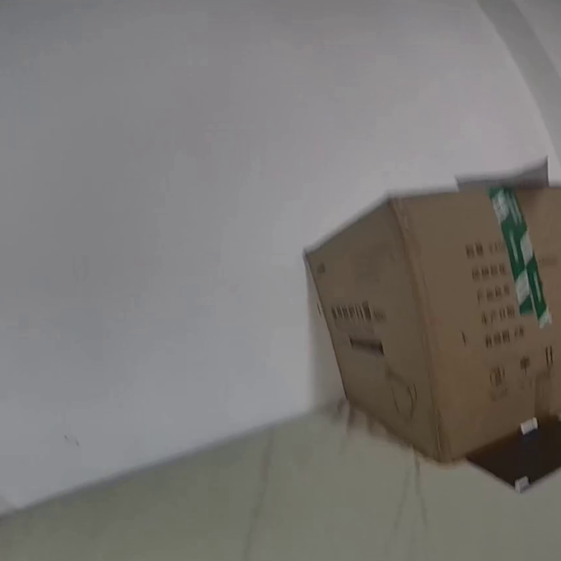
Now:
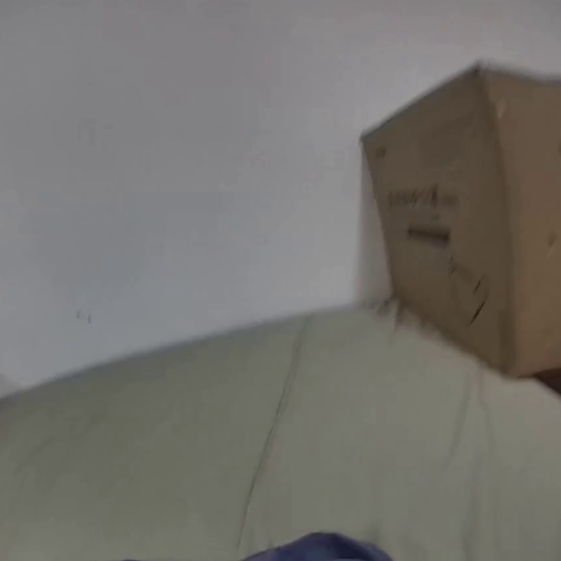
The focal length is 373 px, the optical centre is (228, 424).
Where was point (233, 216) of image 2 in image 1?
[199, 342]
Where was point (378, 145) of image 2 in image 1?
[319, 262]
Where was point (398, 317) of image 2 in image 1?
[349, 418]
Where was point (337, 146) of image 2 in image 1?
[285, 263]
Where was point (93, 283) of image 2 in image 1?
[79, 409]
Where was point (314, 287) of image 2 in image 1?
[275, 398]
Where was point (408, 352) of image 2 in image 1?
[358, 451]
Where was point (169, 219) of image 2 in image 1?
[143, 349]
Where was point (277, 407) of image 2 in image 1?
[251, 516]
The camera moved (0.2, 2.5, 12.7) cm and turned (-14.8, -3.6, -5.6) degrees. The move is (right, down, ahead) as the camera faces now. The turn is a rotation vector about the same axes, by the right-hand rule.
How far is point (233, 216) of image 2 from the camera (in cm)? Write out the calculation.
In image 1: (199, 342)
Lens distortion: too large to triangulate
Depth: about 92.3 cm
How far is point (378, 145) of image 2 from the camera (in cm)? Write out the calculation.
In image 1: (319, 262)
Lens distortion: too large to triangulate
Depth: about 71.7 cm
